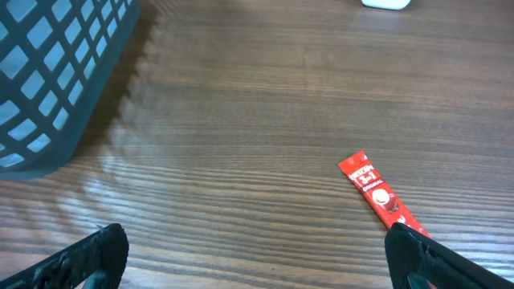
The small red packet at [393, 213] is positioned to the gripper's right.
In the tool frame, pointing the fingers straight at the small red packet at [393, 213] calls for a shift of 13.7 cm right and 10.4 cm down.
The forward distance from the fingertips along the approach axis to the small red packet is 13.3 cm.
